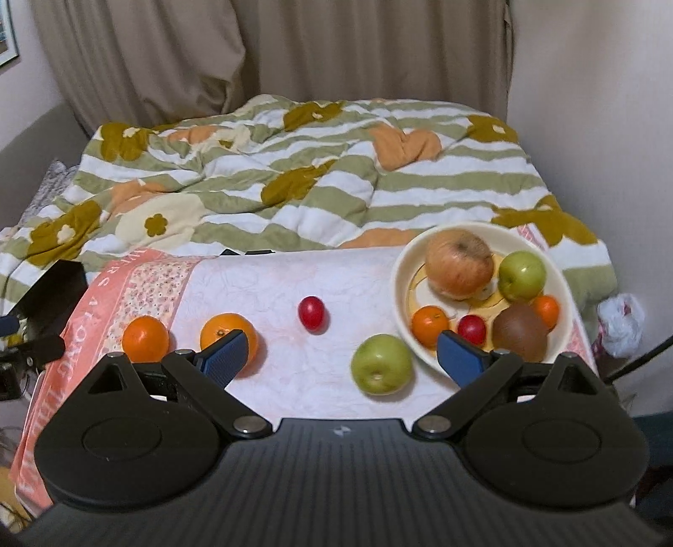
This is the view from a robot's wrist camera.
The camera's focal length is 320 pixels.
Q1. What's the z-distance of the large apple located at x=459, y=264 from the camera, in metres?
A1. 0.276 m.

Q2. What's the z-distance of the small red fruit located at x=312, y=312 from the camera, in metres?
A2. 0.307 m.

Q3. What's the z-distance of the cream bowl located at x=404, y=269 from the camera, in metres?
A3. 0.327 m.

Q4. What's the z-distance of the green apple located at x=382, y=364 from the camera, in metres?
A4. 0.242 m.

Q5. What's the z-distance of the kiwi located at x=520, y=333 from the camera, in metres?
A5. 0.245 m.

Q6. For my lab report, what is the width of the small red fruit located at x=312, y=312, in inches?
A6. 1.0 in.

